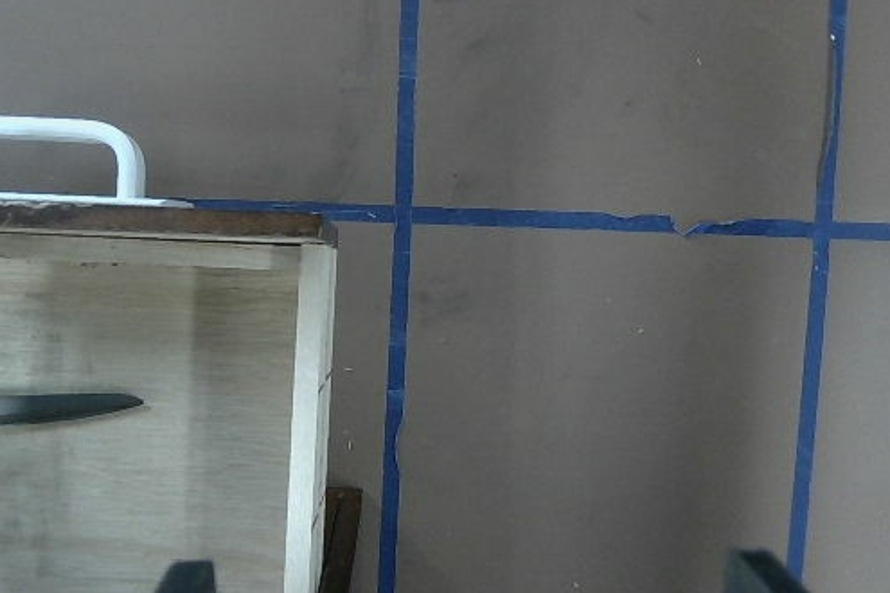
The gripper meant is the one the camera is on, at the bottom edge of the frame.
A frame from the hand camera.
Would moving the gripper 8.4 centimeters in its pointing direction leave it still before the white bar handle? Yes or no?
yes

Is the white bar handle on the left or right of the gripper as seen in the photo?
Going by the photo, left.

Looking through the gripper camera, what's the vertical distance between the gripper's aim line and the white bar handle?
The white bar handle is 9.0 centimeters up.

